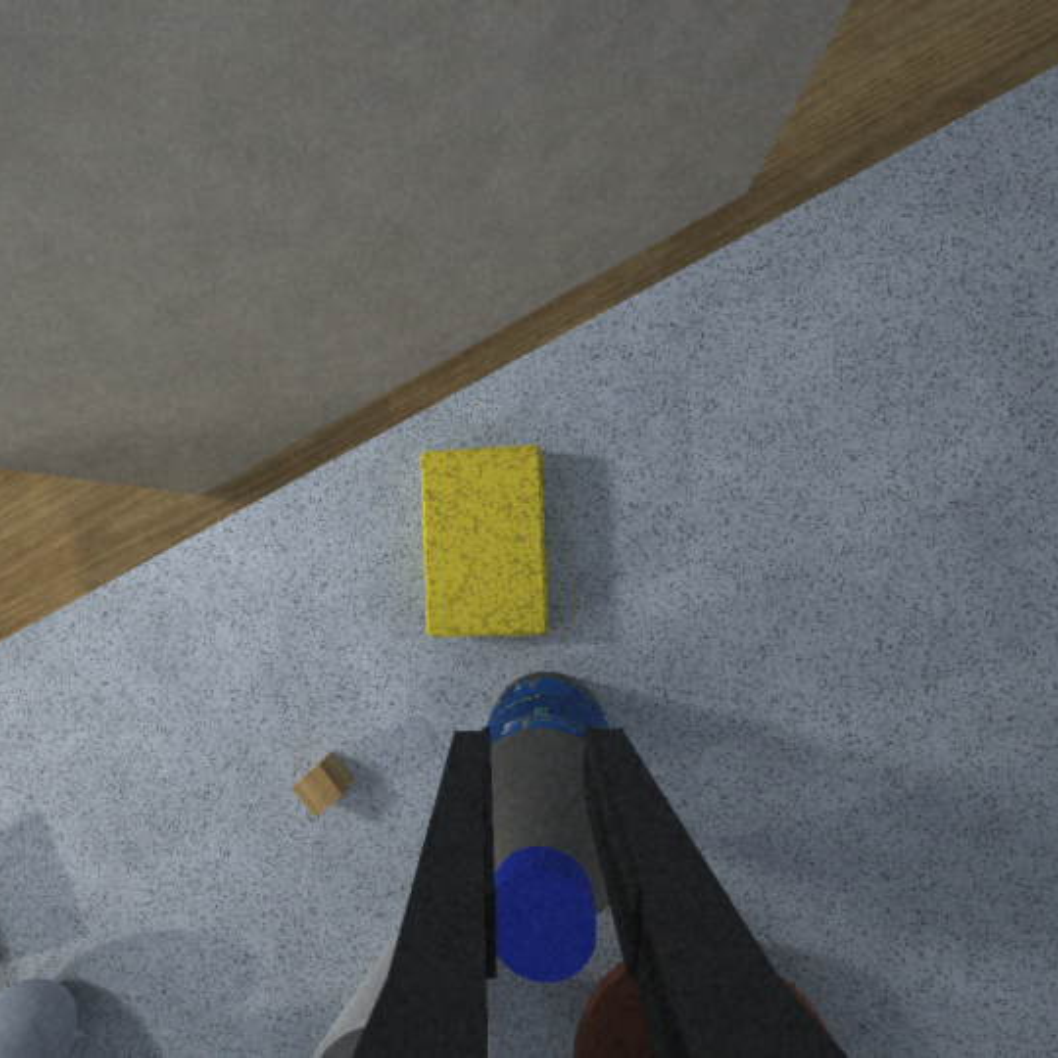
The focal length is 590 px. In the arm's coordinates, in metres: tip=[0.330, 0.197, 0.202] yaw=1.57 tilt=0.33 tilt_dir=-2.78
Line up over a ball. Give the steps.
Ball: pixel (22, 1023)
Going straight down, the gripper lands at: (548, 628)
Gap right in the image ≈ -0.292 m
Gap up in the image ≈ -0.213 m
Image right, in the arm's axes = (cos(yaw), sin(yaw)) = (cos(1.57), sin(1.57)) = (0.001, 1.000)
Image up, in the arm's axes = (-sin(yaw), cos(yaw)) = (-1.000, 0.001)
Move = gap right × image right + gap up × image up = -0.292 × (0.001, 1.000) + (-0.213) × (-1.000, 0.001) = (0.213, -0.292) m
New position = tip + move = (0.330, 0.197) + (0.213, -0.292) = (0.543, -0.095) m
Distance to move = √(0.213² + (-0.292)²) = 0.361 m
Lined up before the move (within 0.02 m)? 0.361 ≥ 0.02, so no
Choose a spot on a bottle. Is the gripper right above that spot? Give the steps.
Bottle: pixel (543, 827)
Going straight down, the gripper lands at: (548, 628)
Gap right in the image ≈ -0.001 m
Gap up in the image ≈ -0.044 m
Image right, in the arm's axes = (cos(yaw), sin(yaw)) = (cos(1.57), sin(1.57)) = (0.001, 1.000)
Image up, in the arm's axes = (-sin(yaw), cos(yaw)) = (-1.000, 0.001)
Move = gap right × image right + gap up × image up = -0.001 × (0.001, 1.000) + (-0.044) × (-1.000, 0.001) = (0.044, -0.001) m
New position = tip + move = (0.330, 0.197) + (0.044, -0.001) = (0.374, 0.196) m
Distance to move = √(0.044² + (-0.001)²) = 0.044 m
Lined up (within 0.02 m)? 0.044 ≥ 0.02, so no
